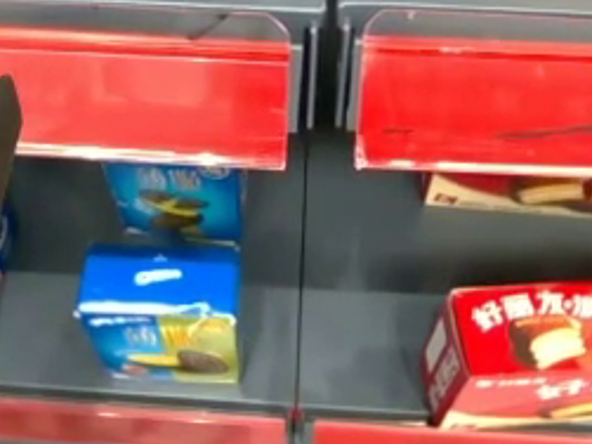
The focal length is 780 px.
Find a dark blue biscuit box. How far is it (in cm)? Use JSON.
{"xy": [156, 305], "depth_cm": 47.1}
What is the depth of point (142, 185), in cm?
56.1
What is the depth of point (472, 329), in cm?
47.3
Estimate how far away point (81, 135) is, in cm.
23.6
